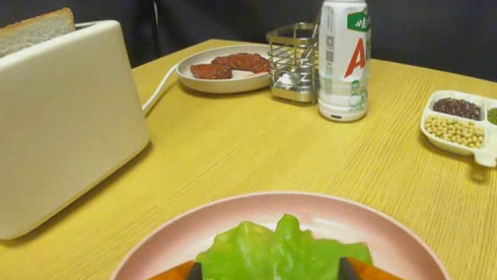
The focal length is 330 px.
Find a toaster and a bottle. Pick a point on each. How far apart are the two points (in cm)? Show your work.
Toaster: at (34, 129), depth ≈ 21.5 cm
Bottle: at (343, 46), depth ≈ 34.9 cm
Difference in the image plane ≈ 29.3 cm
Depth difference = 34.9 − 21.5 = 13.4 cm
Distance = √(difference in the image plane² + depth difference²) = √(29.3² + 13.4²) = 32.2 cm
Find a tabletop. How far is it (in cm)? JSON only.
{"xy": [243, 153], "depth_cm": 34.8}
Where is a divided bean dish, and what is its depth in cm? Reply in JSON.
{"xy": [484, 129], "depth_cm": 32.0}
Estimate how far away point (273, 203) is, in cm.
24.2
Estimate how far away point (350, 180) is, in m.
0.296
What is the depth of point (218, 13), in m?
0.788
